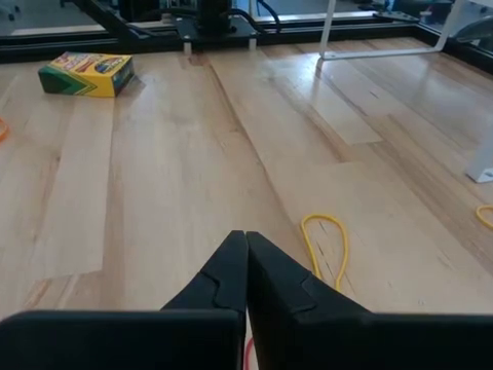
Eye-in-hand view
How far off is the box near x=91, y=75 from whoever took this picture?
Roughly 399 mm.
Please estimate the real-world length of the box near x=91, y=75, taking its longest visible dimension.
Roughly 110 mm.
